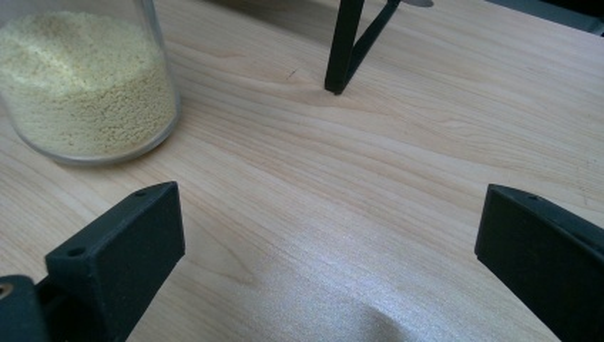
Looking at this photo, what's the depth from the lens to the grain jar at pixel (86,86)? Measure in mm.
roughly 82 mm

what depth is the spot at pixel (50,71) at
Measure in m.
roughly 0.080 m

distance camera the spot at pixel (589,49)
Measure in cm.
roughly 24.2 cm

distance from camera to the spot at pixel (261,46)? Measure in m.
roughly 0.168 m

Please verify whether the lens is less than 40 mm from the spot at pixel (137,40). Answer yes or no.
no

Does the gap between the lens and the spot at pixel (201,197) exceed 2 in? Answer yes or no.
yes

